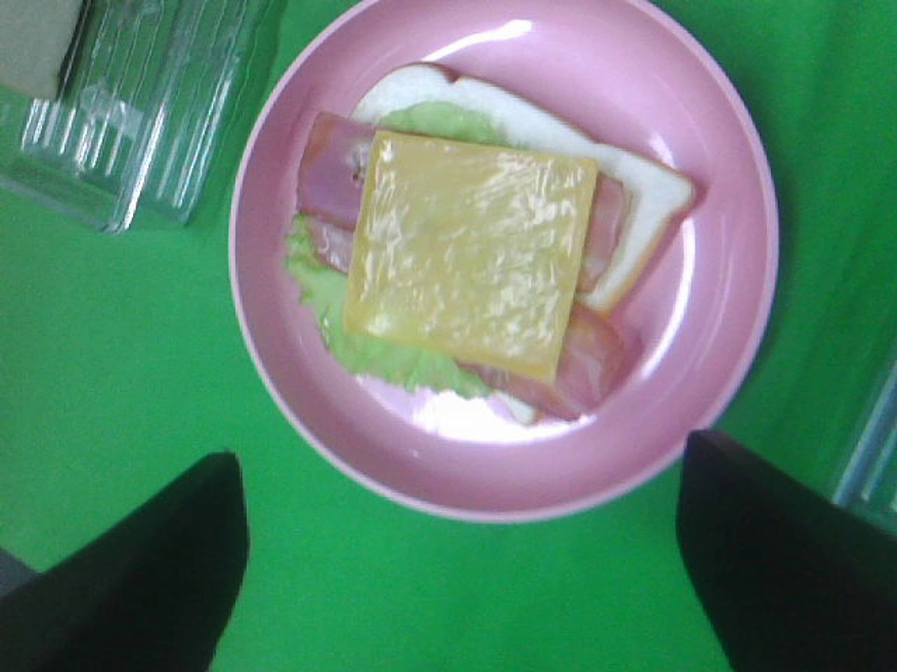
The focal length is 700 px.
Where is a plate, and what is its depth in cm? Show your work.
Position in the image: (614, 66)
Opposite edges: (230, 261), (775, 261)
Size in pixels = 775 - 230 = 545 px
Real size ~ 20.2 cm
Depth = focal length * real size / size in pixels = 700 * 20.2 / 545 = 25.9 cm
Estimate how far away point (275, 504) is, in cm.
32.3
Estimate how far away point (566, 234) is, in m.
0.25
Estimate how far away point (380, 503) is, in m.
0.30
